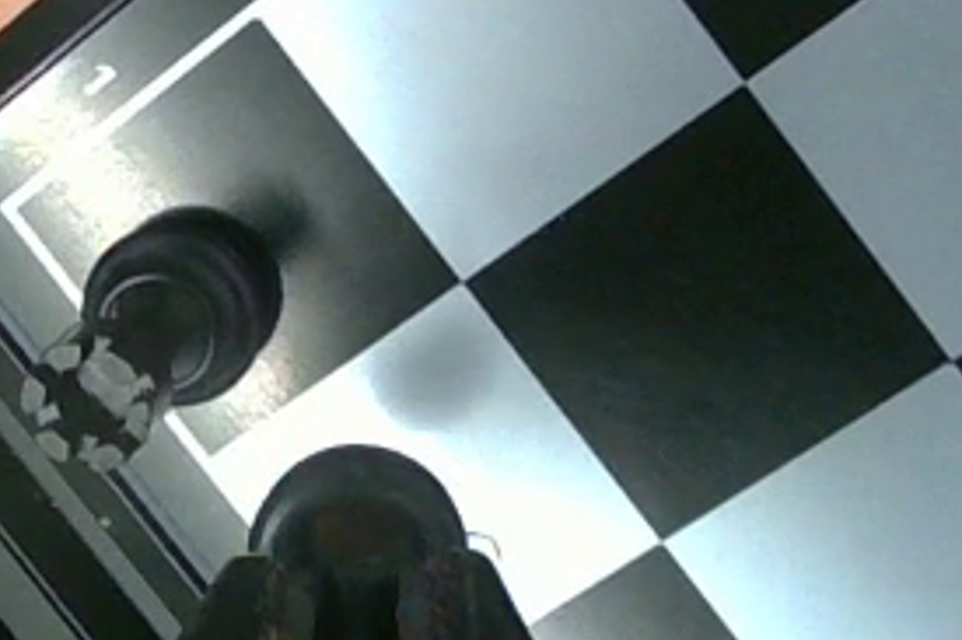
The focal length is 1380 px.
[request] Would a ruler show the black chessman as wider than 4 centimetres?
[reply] nope
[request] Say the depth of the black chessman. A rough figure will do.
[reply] about 13 centimetres
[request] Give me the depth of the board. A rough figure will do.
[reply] about 12 centimetres
